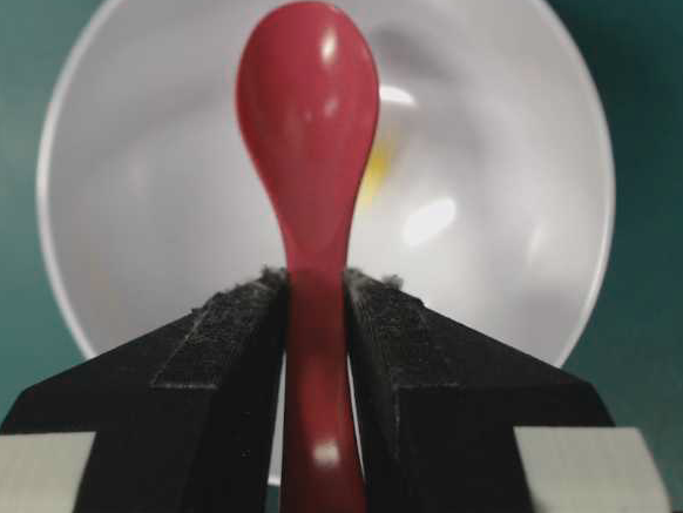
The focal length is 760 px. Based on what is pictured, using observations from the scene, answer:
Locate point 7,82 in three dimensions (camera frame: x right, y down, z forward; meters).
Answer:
(-0.123, -0.064, 0.279)

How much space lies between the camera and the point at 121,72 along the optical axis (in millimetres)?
214

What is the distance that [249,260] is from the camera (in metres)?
0.250

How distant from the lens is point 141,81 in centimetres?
22.1

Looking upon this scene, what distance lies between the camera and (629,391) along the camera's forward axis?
0.833ft

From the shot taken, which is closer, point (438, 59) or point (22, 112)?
point (438, 59)

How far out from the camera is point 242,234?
0.249 meters

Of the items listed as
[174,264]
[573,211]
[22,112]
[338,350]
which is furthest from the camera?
[22,112]

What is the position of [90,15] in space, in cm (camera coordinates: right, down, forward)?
(-8.9, -8.6, 27.2)

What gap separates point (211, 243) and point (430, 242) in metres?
0.070

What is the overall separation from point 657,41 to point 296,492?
0.616 ft

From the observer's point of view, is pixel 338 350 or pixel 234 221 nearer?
pixel 338 350

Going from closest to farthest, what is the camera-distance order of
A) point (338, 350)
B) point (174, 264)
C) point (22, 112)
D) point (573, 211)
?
point (338, 350), point (573, 211), point (174, 264), point (22, 112)

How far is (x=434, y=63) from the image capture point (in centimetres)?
23.4

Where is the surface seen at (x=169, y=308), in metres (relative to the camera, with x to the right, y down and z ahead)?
(-0.053, 0.016, 0.235)

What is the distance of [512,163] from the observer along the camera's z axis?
228 millimetres

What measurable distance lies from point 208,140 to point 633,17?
0.141m

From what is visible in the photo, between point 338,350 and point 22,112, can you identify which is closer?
point 338,350

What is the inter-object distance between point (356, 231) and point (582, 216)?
2.95 inches

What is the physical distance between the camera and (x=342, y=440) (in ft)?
0.482

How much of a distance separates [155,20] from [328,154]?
76mm

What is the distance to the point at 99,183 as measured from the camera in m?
0.220

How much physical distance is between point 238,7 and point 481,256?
10.2 centimetres
